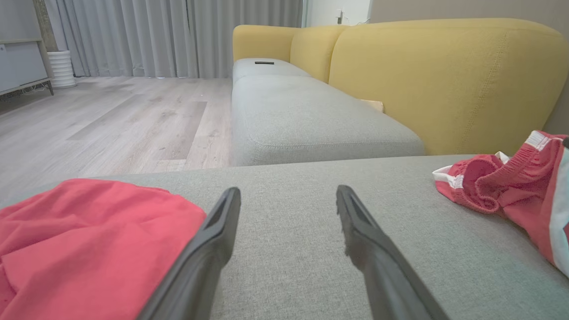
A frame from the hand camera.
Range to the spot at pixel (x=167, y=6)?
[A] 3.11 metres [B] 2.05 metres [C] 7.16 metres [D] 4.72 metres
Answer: A
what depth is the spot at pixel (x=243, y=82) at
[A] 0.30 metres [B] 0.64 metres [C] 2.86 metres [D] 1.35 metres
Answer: D
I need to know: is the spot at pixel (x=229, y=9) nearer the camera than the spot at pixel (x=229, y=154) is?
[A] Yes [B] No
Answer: B
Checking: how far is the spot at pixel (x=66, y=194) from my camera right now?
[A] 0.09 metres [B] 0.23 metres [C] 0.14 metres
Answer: B
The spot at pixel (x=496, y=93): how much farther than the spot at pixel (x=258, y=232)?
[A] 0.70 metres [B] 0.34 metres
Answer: B
